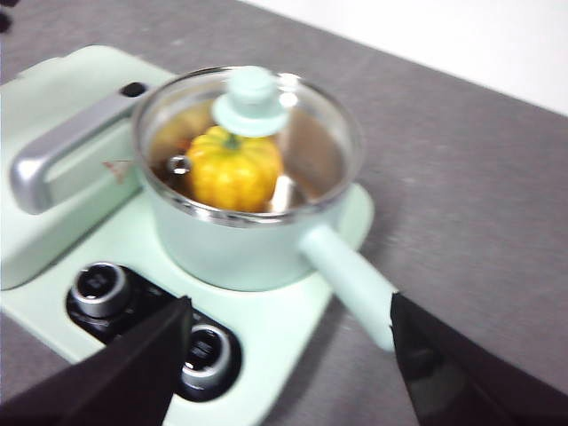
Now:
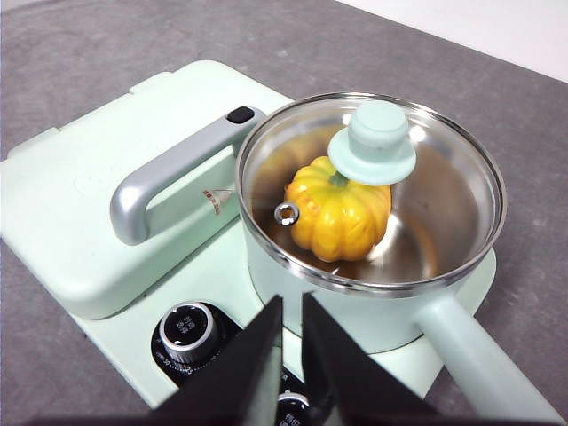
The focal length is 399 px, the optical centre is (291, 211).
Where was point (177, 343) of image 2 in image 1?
[91, 297]
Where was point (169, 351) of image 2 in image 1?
[84, 307]
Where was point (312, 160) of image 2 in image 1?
[207, 129]
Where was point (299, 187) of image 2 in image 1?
[196, 152]
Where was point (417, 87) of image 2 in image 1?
[305, 72]
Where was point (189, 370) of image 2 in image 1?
[106, 323]
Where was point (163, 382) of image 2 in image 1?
[84, 338]
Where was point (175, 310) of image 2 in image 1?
[86, 269]
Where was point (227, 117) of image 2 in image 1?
[120, 92]
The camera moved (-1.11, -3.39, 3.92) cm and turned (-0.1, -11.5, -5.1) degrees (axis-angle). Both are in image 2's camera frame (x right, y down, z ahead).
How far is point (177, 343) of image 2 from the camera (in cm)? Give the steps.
Match in image 1: (91, 297)
Lens distortion: small
Corrected for the turn = (91, 297) rotated by (0.1, 11.5, 5.1) degrees = (177, 276)
Shift in y = 276 − 343 = -67 px
Pixels from centre = 276 − 211 = 65 px
Depth = (focal length × move down − pixels from centre × move ahead) ÷ shift = (399 × (-3.39) − 65 × 3.92) ÷ (-67) = (-1352.61 − 254.8) ÷ (-67) = -1607.41 ÷ (-67) = 24.0 cm
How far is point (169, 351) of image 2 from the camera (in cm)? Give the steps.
Match in image 1: (84, 307)
Lens distortion: small
Corrected for the turn = (84, 307) rotated by (0.1, 11.5, 5.1) degrees = (170, 285)
Shift in y = 285 − 351 = -66 px
Pixels from centre = 285 − 211 = 74 px
Depth = (focal length × move down − pixels from centre × move ahead) ÷ shift = (399 × (-3.39) − 74 × 3.92) ÷ (-66) = (-1352.61 − 290.08) ÷ (-66) = -1642.69 ÷ (-66) = 24.9 cm
